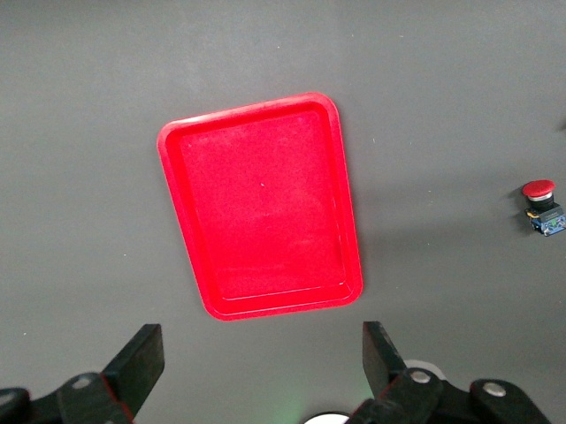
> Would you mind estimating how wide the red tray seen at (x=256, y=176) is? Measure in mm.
266 mm
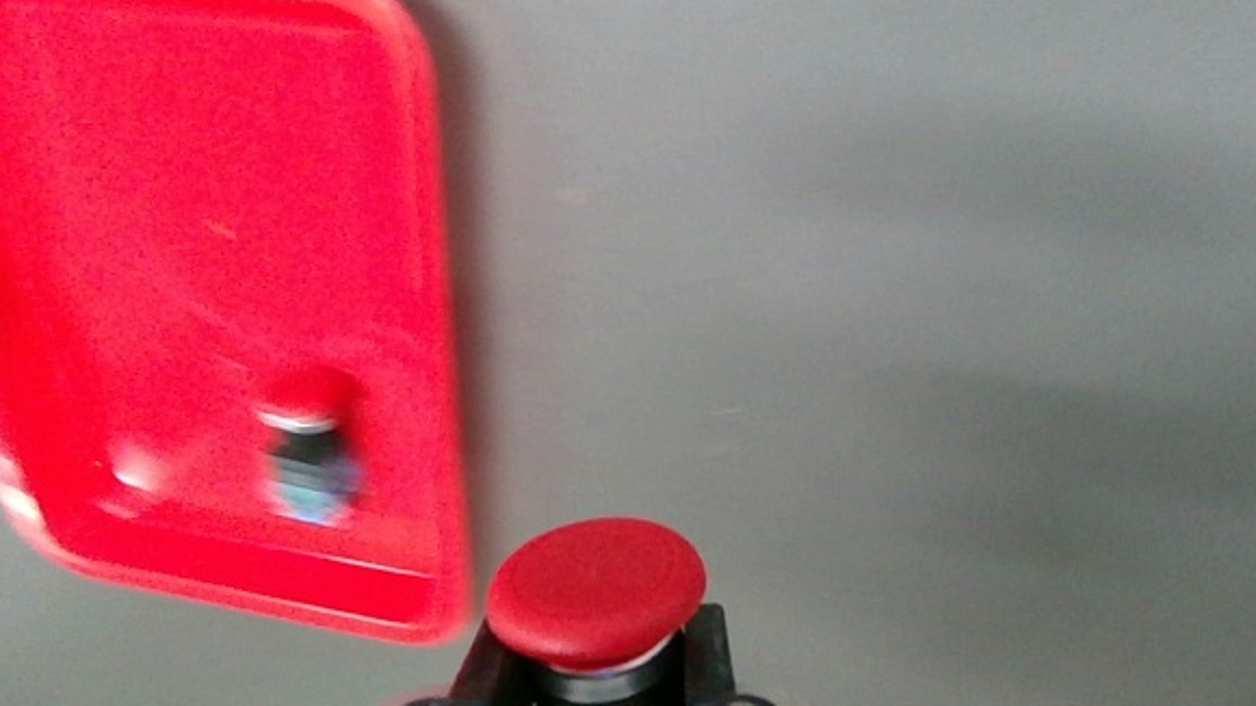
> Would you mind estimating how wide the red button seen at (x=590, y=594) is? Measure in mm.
35 mm
